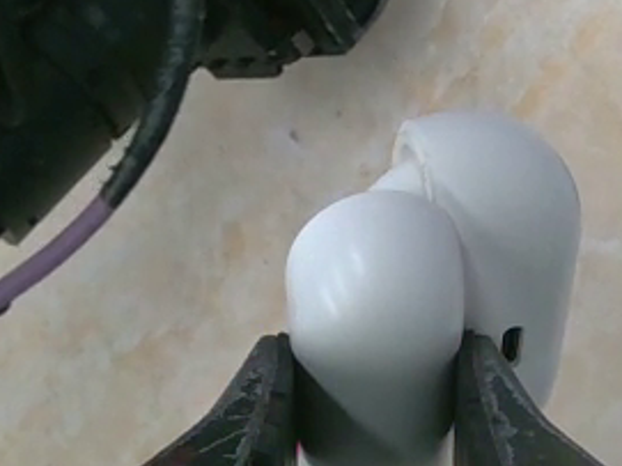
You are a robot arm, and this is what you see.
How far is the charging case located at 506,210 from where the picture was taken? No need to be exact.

About 0.14 m

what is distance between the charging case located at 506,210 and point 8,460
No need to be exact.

About 0.47 m

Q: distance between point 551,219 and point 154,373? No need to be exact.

About 0.38 m

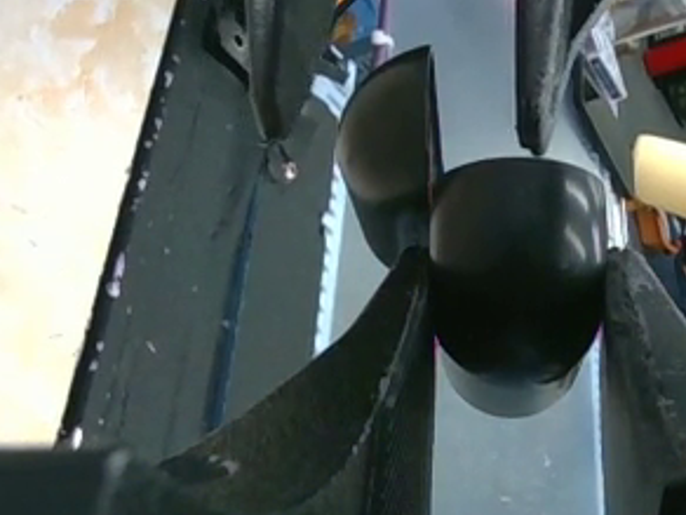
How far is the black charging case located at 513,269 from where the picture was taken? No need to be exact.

About 0.13 m

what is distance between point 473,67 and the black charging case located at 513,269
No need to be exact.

About 0.63 m

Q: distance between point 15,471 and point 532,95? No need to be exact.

About 0.14 m

